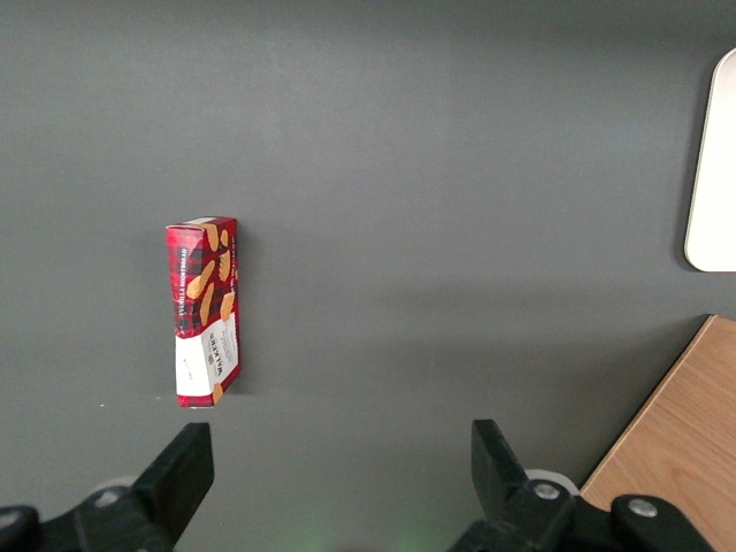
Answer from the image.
Q1. Give me the range from the camera to the red biscuit box. Write "can't see it" for anything that's not in the picture.
A1. Around 46.5 cm.

